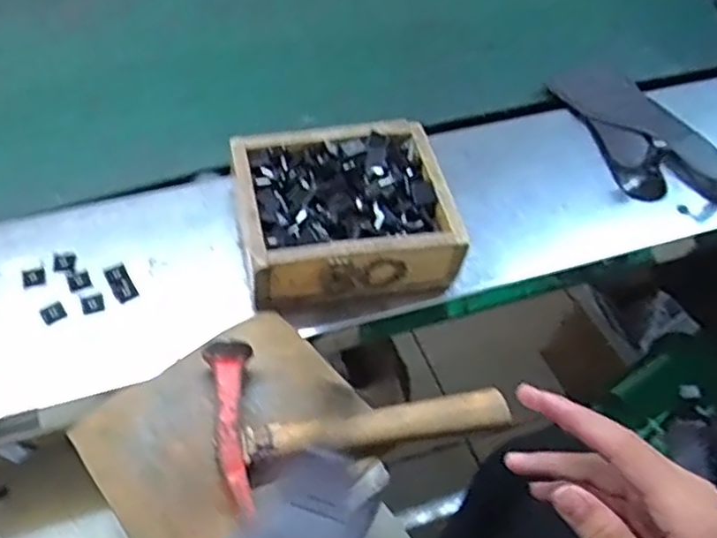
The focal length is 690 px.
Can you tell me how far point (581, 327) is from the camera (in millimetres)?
1364

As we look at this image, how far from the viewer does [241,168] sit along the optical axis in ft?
1.955

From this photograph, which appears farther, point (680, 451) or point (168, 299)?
point (680, 451)

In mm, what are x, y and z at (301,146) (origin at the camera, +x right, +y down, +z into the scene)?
(-52, -109, 612)

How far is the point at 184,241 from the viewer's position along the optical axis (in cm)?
60.6

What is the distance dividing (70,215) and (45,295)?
103 millimetres

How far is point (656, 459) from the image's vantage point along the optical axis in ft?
1.160

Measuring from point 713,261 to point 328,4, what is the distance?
1.919 ft

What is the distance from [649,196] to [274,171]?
38.1 cm

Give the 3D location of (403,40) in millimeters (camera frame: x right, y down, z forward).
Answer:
(57, -303, 925)

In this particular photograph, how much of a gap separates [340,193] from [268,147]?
77mm

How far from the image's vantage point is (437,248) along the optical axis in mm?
567

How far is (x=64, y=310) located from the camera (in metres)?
0.550

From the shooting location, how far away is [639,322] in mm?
1277

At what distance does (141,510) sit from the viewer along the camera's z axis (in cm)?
43.4

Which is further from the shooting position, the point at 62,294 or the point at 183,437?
the point at 62,294

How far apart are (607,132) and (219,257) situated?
1.439 ft

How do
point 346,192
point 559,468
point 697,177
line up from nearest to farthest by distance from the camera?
1. point 559,468
2. point 346,192
3. point 697,177

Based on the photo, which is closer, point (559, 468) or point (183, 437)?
point (559, 468)

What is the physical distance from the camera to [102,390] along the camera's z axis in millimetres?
517

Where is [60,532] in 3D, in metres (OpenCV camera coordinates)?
(-0.250, 0.221, 0.557)

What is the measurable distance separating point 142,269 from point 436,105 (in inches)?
19.61

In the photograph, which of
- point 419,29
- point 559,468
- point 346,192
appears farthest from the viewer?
point 419,29
